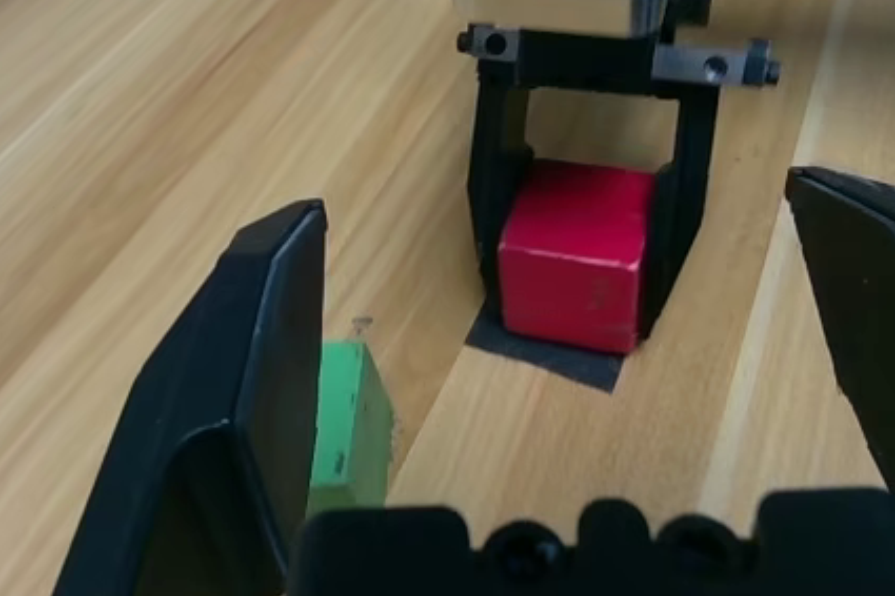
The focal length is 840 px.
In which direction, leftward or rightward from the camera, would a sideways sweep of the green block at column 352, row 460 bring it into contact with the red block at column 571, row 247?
Rightward.
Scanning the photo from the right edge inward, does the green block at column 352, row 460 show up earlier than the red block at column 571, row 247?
No.
